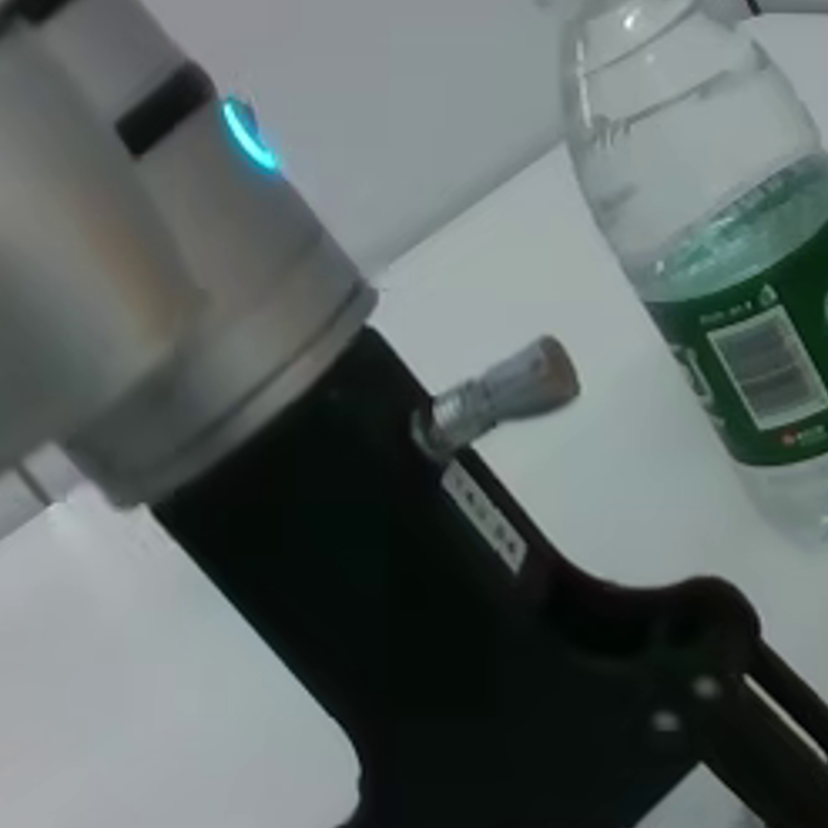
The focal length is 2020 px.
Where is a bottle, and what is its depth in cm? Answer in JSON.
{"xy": [712, 182], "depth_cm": 48.8}
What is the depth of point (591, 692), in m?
0.341
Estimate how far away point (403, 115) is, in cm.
91.2
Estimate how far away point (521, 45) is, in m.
0.931
